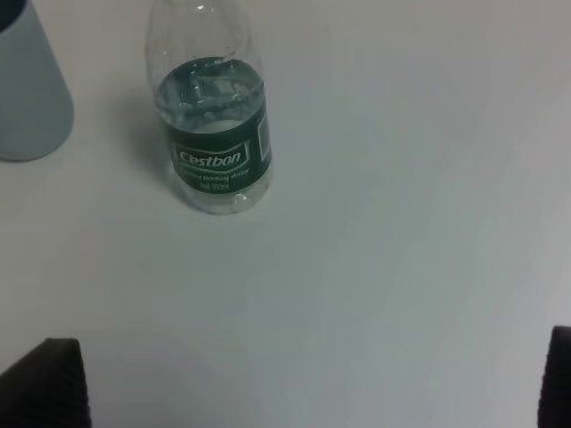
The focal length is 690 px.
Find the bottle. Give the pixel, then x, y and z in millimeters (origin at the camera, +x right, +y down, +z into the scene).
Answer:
(211,108), at (-37, -53, 353)

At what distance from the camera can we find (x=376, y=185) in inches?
17.43

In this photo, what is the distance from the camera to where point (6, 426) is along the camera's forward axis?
90 millimetres

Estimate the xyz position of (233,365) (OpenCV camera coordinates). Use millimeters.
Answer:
(-28, 81, 371)

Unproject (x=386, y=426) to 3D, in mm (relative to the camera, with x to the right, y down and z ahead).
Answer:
(51, 107, 348)

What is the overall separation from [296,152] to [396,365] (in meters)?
0.16

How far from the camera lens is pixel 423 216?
42.6cm

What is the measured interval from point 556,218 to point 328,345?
0.538 ft

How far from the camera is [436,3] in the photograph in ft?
1.81

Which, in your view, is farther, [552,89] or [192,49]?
[552,89]

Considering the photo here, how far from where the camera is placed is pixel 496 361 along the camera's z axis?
0.37 m

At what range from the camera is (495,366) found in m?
0.36

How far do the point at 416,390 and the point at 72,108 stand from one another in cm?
29.4

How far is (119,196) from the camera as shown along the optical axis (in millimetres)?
444

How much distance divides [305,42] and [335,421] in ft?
0.97

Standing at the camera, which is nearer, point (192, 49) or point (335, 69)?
point (192, 49)

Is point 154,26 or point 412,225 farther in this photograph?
point 412,225

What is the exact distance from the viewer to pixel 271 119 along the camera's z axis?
0.48m
